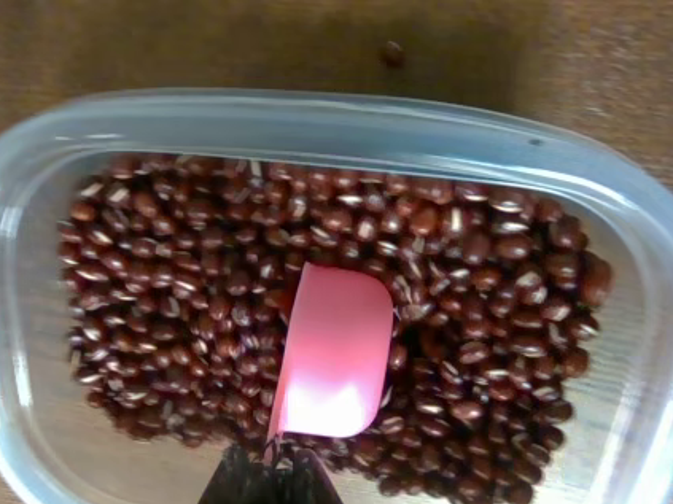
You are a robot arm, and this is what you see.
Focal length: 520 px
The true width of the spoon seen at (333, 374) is 2.6 cm.
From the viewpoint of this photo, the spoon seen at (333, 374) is 12.5 cm away.
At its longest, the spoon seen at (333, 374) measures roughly 4.2 cm.
